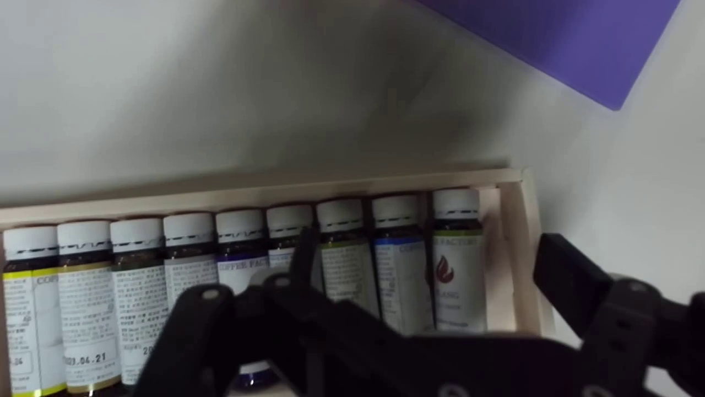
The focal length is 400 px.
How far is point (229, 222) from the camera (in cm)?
18.8
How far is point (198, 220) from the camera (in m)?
0.190
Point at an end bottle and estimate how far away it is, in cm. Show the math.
Location: (458, 271)
Edge pixels: (432, 260), (485, 260)
Apparent size = 485 − 432 = 53 px
Physical size ≈ 2.5 cm
Depth = focal length × physical size / apparent size = 400 × 2.5 / 53 = 18.9 cm
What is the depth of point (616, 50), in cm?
21.9
